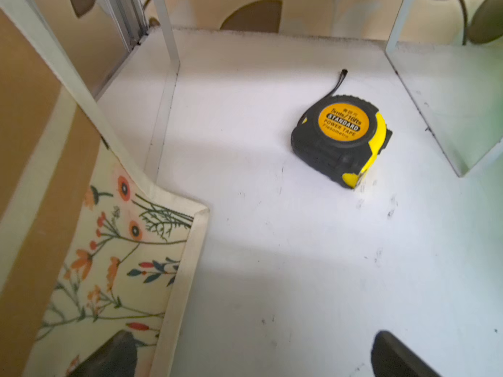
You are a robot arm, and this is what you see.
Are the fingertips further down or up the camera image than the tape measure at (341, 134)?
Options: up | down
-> down
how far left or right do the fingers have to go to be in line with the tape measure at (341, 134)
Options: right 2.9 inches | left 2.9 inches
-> right 2.9 inches
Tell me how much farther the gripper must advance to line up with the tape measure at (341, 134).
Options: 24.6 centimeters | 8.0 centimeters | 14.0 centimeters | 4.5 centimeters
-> 14.0 centimeters
